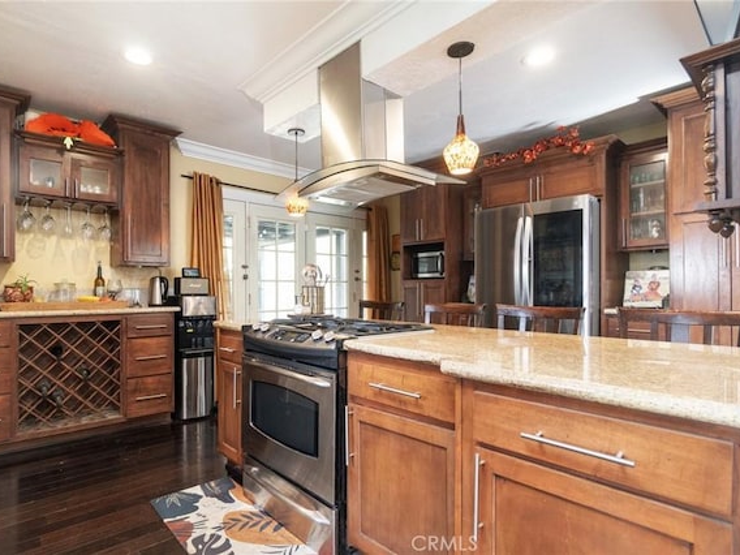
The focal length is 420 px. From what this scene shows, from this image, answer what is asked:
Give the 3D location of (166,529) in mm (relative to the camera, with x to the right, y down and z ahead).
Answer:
(-955, 1179, 1921)

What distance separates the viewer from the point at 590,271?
137 inches

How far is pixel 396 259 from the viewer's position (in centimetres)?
592

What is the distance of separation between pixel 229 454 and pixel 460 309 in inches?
63.9

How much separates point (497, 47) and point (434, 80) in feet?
1.24

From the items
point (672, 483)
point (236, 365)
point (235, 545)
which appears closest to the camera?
point (672, 483)

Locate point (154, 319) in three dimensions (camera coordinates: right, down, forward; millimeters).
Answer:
(-1807, 354, 3437)

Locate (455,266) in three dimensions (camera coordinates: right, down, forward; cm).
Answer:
(93, -12, 459)

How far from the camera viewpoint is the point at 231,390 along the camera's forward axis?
2.44 m

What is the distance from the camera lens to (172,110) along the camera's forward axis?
3.36m

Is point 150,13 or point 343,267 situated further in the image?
point 343,267

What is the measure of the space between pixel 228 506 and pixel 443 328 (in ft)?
4.80

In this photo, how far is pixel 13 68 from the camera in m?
2.68

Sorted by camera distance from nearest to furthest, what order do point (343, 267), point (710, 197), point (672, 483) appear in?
point (672, 483) < point (710, 197) < point (343, 267)

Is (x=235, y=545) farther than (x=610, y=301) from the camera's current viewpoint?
No

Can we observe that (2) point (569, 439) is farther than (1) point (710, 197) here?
No

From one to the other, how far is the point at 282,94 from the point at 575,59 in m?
1.91

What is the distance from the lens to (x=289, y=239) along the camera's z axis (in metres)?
5.04

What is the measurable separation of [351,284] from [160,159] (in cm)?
283

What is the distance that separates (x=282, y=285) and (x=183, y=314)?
1464 millimetres

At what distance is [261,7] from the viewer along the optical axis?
6.98ft

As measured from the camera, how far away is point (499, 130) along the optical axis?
3.93 meters

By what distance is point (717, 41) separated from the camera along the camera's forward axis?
1.82 metres
